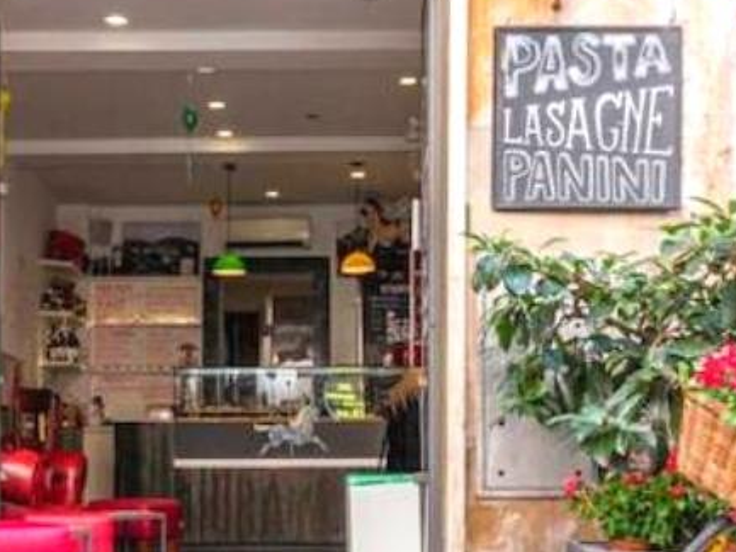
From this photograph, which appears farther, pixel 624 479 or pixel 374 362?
pixel 374 362

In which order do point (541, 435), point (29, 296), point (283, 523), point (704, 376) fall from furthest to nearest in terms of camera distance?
1. point (29, 296)
2. point (283, 523)
3. point (541, 435)
4. point (704, 376)

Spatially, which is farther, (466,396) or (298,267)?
(298,267)

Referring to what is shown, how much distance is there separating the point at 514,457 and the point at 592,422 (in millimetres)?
786

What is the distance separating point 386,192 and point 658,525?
10.2 meters

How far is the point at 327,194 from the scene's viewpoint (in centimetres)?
1540

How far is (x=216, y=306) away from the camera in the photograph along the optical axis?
16.5m

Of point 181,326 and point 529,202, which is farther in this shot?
point 181,326

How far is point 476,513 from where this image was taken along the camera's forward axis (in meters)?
6.05

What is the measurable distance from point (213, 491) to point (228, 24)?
3.46m

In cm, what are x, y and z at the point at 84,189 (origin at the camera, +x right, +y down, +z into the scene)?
(-278, -85, 1470)

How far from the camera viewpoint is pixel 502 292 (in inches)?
236

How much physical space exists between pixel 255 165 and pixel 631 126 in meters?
7.74

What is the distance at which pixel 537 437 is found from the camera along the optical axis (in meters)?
6.05

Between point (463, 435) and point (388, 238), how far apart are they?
9648mm

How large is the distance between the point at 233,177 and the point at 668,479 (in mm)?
9317

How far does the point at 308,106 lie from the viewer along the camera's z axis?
36.7 feet

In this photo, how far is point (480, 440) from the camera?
607cm

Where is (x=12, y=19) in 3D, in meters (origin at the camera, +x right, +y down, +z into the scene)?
(-2.11, -1.52, 8.90)

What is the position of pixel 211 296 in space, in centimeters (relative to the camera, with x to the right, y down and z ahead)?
(-170, 22, 1640)

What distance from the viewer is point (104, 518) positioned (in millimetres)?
7298

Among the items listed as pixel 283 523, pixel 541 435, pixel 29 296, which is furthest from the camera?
pixel 29 296

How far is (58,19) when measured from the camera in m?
8.94
